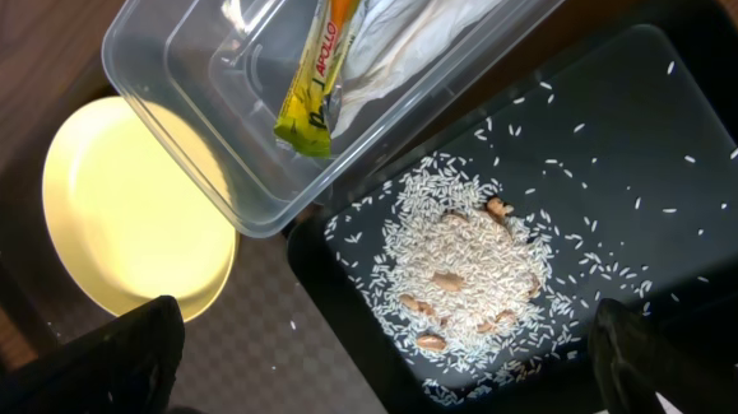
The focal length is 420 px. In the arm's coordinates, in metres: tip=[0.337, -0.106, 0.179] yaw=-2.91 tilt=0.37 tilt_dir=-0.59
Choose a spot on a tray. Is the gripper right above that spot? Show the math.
Tray: at (658, 82)
Where the gripper would land: (453, 192)
Gap right in the image ≈ 0.112 m
Gap up in the image ≈ 0.069 m
Image right, in the arm's axes = (cos(yaw), sin(yaw)) = (cos(-2.91), sin(-2.91)) = (-0.973, -0.230)
Image up, in the arm's axes = (-sin(yaw), cos(yaw)) = (0.230, -0.973)
Move = gap right * image right + gap up * image up = 0.112 * (-0.973, -0.230) + 0.069 * (0.230, -0.973) = (-0.093, -0.093) m
Target = tip + move = (0.337, -0.106) + (-0.093, -0.093) = (0.244, -0.199) m
Distance to move = sqrt((-0.093)^2 + (-0.093)^2) = 0.132 m
Lined up (within 0.02 m)? 0.132 >= 0.02, so no
